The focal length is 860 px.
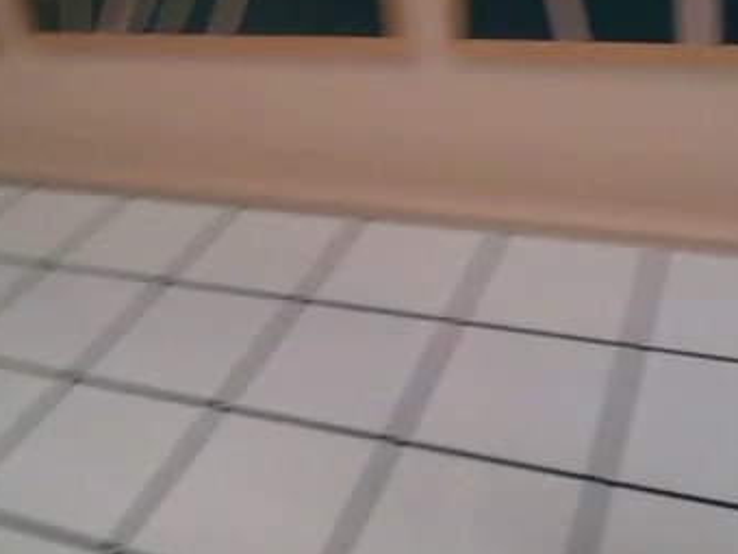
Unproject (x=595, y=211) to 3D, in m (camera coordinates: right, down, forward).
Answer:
(0.151, -0.043, 0.577)

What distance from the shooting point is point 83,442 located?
17.38 inches

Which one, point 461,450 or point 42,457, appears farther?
point 42,457

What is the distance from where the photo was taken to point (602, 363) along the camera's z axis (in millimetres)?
445

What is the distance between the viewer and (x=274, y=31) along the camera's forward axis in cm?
60.2

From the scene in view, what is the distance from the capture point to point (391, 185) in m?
0.630

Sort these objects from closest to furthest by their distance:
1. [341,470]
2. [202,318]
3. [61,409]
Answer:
[341,470] → [61,409] → [202,318]

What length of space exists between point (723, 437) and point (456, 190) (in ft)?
0.905

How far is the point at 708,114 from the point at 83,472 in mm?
407

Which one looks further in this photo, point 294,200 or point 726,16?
point 294,200

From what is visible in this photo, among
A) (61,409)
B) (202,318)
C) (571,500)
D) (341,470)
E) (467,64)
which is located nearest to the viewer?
(571,500)

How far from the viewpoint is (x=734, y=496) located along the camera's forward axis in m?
0.362

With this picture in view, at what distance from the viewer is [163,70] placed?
655 mm

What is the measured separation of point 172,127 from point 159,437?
318 mm

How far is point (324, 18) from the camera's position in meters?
0.582

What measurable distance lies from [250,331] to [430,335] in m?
0.107

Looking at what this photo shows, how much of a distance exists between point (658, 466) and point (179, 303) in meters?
0.306

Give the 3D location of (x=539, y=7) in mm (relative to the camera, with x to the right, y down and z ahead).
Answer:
(102, -160, 524)

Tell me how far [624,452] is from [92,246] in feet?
1.318

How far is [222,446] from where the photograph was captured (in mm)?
427

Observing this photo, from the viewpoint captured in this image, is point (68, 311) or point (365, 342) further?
point (68, 311)

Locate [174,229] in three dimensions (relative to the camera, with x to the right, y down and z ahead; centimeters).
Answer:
(-14.0, -3.4, 62.4)

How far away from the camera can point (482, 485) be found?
1.263 ft
